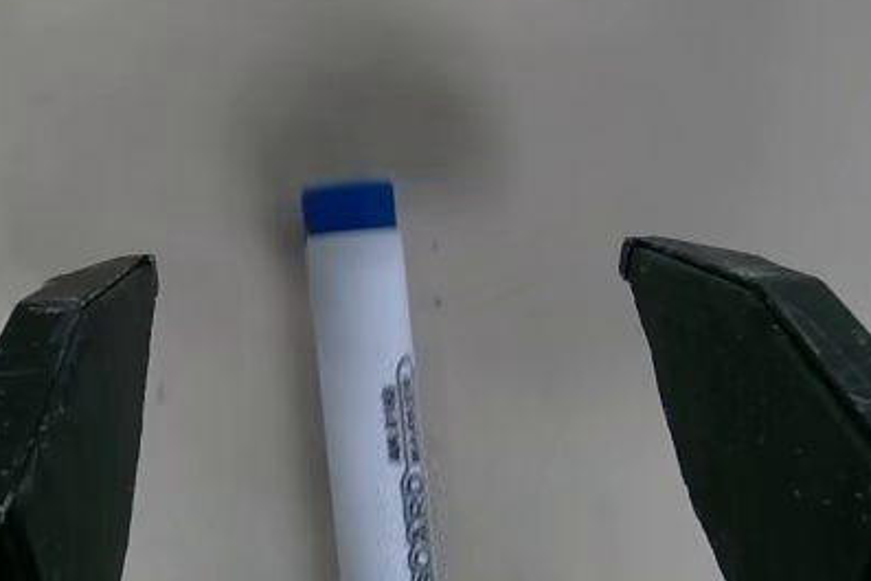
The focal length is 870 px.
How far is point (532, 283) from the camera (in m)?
0.12
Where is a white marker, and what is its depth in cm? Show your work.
Pixel: (387, 571)
Opposite edges: (327, 442), (419, 433)
Apparent size = √((419 − 327)² + (442 − 433)²) = 92 px
True size ≈ 1.3 cm
Distance from the camera = focal length × true size ÷ apparent size = 870 × 1.3 ÷ 92 = 12.3 cm
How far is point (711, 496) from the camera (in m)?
0.08
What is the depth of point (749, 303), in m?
0.08
